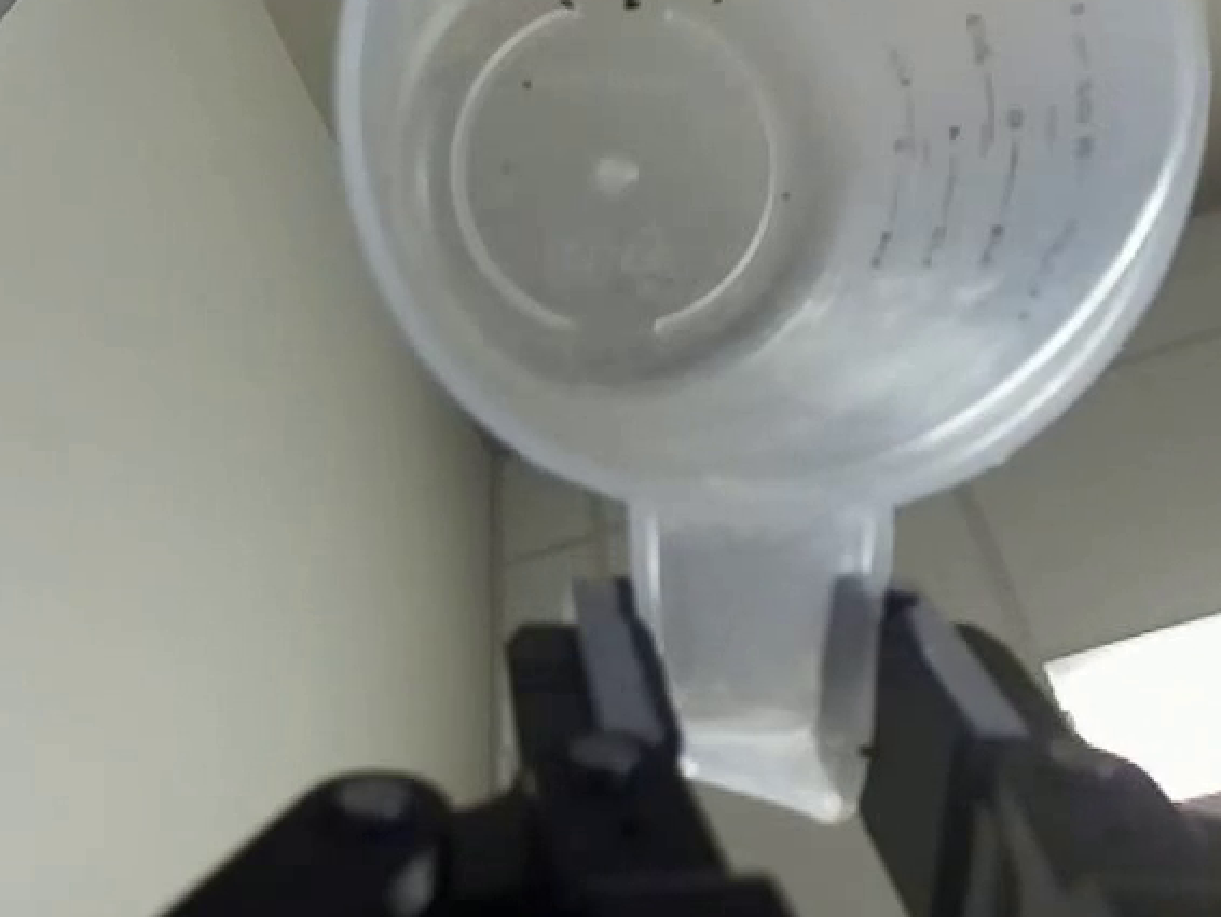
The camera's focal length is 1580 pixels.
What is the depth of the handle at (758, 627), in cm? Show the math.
Actual size ~ 3.1 cm
Endpoints: (757, 798), (759, 529)
Size in the image = sqrt((759 - 757)**2 + (798 - 529)**2) = 269 px
Depth = focal length * actual size / size in the image = 1580 * 3.1 / 269 = 18.2 cm
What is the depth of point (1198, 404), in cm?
319.3
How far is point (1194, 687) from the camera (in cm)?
275.0
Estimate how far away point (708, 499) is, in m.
0.168
